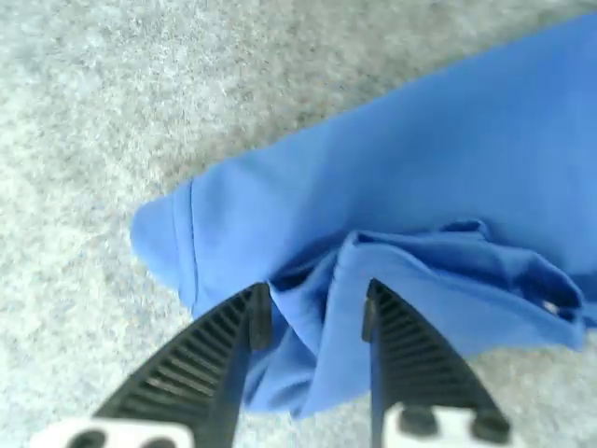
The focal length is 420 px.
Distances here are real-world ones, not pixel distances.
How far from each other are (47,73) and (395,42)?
0.143 m

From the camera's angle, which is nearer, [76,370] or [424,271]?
[424,271]

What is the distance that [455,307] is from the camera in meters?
0.167

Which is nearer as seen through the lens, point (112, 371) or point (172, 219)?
point (172, 219)

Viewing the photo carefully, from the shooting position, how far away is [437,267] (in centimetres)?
16.2

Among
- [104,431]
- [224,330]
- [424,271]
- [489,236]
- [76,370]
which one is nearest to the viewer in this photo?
[104,431]

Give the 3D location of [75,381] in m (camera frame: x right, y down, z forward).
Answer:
(-0.114, 0.080, 0.217)

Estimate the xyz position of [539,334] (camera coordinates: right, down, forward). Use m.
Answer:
(0.102, 0.046, 0.177)

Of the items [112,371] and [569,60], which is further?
[112,371]

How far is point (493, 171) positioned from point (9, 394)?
26.1 cm

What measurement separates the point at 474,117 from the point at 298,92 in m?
0.072

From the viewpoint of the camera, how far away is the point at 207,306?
175 millimetres

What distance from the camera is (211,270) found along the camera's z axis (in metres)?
0.165

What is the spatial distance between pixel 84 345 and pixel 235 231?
0.113 m

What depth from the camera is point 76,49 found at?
0.562ft

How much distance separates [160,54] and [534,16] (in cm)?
15.0

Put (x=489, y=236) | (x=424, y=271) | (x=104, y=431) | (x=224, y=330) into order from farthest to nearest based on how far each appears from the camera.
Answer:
(x=489, y=236), (x=424, y=271), (x=224, y=330), (x=104, y=431)

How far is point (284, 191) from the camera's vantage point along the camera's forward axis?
0.159 m

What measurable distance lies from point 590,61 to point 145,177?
190 mm

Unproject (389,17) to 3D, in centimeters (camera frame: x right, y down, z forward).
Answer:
(3.7, -8.2, 16.7)

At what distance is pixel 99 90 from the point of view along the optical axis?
0.577 feet

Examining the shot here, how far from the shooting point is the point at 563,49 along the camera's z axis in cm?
16.5

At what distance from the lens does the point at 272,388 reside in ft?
0.570
